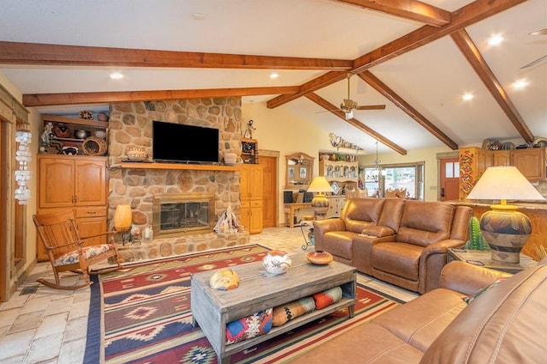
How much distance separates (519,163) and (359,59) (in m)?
4.80

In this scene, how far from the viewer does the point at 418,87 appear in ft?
17.4

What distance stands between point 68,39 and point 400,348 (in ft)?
11.1

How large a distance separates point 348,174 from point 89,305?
26.3 ft

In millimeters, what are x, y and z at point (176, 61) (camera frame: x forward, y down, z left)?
(2988, -1372, 1099)

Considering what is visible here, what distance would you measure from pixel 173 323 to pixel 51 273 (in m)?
2.50

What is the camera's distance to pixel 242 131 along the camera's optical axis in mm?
6692

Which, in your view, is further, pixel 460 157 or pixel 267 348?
pixel 460 157

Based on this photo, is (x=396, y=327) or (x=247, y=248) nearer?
(x=396, y=327)

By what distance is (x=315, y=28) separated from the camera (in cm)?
306

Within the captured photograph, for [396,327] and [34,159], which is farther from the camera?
[34,159]

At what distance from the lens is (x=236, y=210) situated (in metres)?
5.63

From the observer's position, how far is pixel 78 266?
3.10 meters

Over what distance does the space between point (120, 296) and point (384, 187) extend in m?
8.80

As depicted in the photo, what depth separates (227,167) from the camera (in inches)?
205

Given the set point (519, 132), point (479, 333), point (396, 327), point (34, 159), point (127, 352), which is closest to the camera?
point (479, 333)

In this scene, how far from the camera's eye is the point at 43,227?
10.2ft

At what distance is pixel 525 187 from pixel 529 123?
200 inches

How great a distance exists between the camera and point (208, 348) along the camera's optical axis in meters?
1.99

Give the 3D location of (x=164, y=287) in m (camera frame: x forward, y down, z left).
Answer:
(3.13, 1.25, 1.29)

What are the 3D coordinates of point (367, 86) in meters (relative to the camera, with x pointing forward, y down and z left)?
(5.73, -2.08, -2.04)

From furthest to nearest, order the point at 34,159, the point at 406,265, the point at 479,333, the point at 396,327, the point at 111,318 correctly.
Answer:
the point at 34,159 → the point at 406,265 → the point at 111,318 → the point at 396,327 → the point at 479,333

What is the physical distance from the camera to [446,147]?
7556 millimetres
